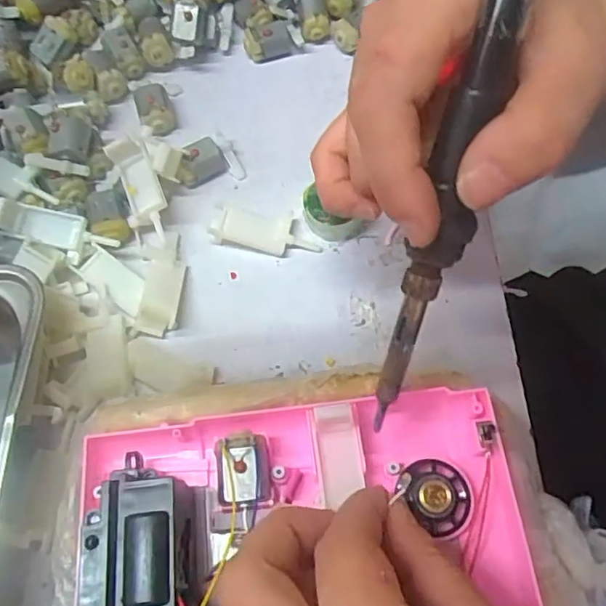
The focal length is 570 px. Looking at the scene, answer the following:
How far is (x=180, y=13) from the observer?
335 millimetres

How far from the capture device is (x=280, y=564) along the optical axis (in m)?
0.175

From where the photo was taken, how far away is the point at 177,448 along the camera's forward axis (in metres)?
0.234

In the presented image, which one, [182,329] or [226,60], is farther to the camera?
[226,60]

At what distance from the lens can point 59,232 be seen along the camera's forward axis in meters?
0.290

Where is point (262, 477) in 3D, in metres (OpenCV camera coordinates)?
(-0.015, 0.066, 0.217)

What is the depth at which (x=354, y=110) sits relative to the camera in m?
0.164

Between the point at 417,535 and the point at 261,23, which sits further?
the point at 261,23

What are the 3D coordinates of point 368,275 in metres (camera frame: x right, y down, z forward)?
(0.035, -0.015, 0.302)

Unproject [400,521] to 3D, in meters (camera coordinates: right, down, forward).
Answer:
(0.033, 0.074, 0.196)

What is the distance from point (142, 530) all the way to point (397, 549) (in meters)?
0.084

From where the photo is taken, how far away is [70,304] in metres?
0.282

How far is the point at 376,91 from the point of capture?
0.162 metres

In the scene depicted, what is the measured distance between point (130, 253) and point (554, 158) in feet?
0.720

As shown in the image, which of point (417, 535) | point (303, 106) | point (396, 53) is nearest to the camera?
point (396, 53)

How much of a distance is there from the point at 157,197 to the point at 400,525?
19.8 cm

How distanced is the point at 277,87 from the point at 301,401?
0.713 feet

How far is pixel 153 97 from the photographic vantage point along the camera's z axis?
33.2cm

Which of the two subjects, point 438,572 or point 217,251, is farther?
point 217,251

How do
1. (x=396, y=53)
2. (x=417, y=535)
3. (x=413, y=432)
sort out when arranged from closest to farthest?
(x=396, y=53) < (x=417, y=535) < (x=413, y=432)

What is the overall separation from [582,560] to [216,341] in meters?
0.183

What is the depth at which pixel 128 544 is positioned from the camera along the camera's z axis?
18.7 centimetres

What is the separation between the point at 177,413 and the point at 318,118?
20.5cm
